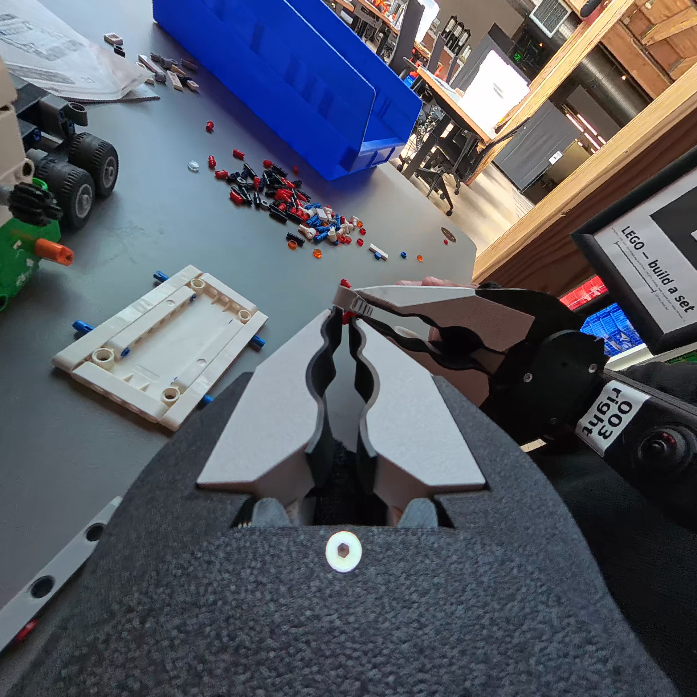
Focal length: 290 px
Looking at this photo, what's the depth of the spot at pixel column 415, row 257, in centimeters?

About 38.2 cm.

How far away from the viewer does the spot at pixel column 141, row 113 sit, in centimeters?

That's 24.0 cm.

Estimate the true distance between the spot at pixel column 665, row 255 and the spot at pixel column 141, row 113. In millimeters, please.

Somewhere around 671 mm.

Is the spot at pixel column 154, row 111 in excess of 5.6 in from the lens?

Yes

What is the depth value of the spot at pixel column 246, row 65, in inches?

Roughly 12.5 in.

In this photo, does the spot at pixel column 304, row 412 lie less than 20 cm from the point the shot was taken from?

Yes

